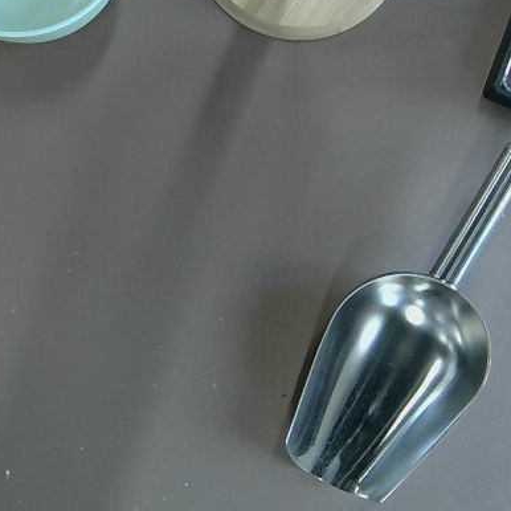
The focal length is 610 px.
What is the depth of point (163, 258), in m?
0.406
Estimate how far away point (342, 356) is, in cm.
37.5
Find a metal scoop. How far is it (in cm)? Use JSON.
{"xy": [399, 366], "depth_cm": 37.5}
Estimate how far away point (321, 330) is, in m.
0.402
